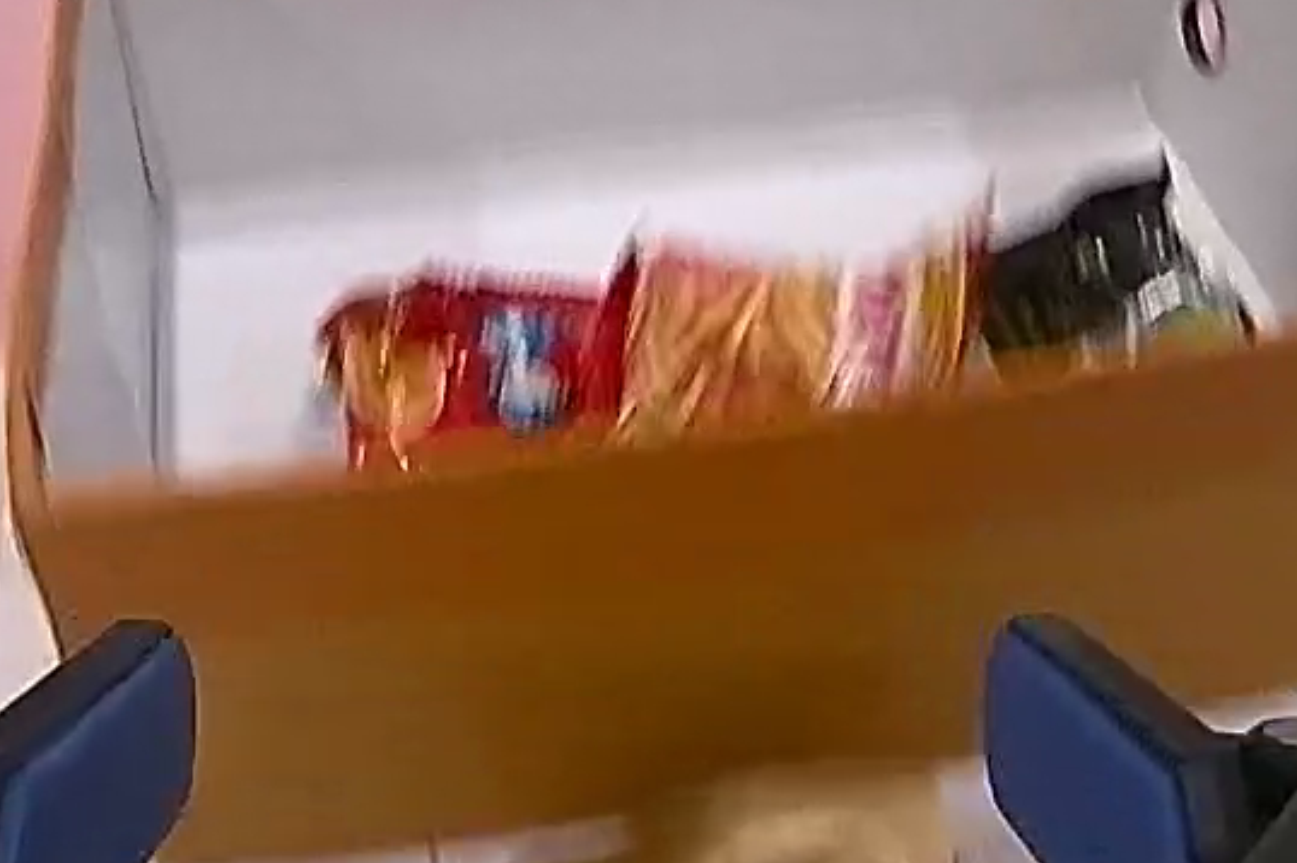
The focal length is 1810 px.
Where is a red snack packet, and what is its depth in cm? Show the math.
Location: (425, 360)
Opposite edges: (332, 387), (625, 327)
Apparent size = √((625 − 332)² + (387 − 327)²) = 299 px
Actual size ≈ 6.4 cm
Distance from the camera = focal length × actual size / apparent size = 1810 × 6.4 / 299 = 38.7 cm
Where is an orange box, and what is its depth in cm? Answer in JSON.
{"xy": [731, 13], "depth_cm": 48.0}
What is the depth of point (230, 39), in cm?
45.9
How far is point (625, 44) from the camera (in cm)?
48.2
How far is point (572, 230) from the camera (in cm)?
48.2
